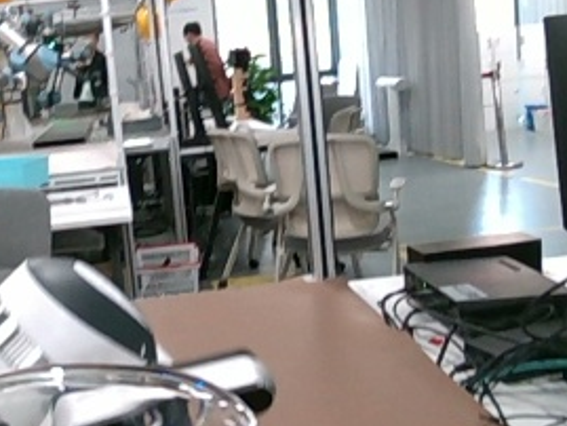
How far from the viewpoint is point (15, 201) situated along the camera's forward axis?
2.40 m

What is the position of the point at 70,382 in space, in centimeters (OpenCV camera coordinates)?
(-3.8, 3.1, 14.4)

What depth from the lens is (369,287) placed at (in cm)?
154.3

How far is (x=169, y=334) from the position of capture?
1.32 m

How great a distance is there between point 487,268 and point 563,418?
46.8 centimetres

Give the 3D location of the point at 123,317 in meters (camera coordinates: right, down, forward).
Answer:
(-0.100, 0.065, 0.500)

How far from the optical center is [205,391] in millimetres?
138

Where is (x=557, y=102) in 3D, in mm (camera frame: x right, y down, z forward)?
(373, -154, 1198)

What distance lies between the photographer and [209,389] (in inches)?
5.43

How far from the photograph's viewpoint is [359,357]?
1.19m

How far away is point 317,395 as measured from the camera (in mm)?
1068

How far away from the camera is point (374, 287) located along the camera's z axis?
1542mm

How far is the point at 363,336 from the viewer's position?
1271mm

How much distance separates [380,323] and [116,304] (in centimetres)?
86.3
